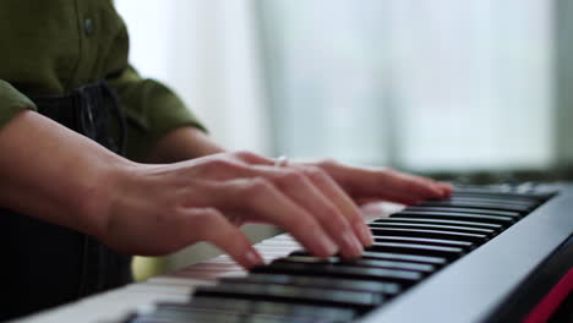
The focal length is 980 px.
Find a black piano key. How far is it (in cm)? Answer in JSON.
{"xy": [293, 294], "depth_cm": 44.7}
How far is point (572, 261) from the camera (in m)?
0.543
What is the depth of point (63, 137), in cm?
53.2
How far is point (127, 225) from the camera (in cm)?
51.0
